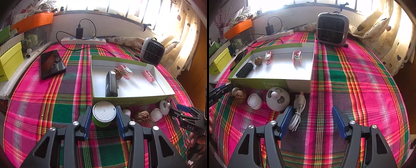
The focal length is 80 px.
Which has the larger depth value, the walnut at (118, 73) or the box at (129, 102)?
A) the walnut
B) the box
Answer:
A)
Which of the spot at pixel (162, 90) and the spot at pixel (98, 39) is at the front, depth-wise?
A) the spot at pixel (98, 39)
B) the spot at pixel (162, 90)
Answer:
B)
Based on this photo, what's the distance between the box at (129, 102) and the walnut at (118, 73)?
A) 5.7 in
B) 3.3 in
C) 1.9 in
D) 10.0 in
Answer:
B)
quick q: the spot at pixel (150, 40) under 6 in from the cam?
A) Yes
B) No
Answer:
B)
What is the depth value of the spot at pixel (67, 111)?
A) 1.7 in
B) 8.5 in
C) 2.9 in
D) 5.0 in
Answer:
D)
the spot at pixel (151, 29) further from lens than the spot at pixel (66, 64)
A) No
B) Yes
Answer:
B)
